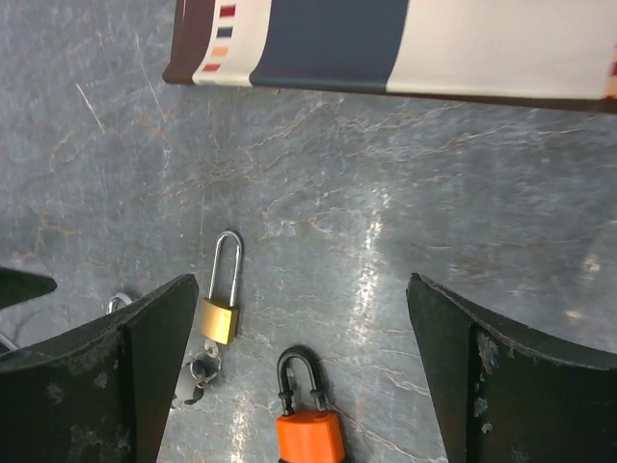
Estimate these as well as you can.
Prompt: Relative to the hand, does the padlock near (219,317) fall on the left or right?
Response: Left for the padlock near (219,317).

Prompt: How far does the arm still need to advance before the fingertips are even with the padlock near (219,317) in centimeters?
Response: Looks like 4.8 cm.

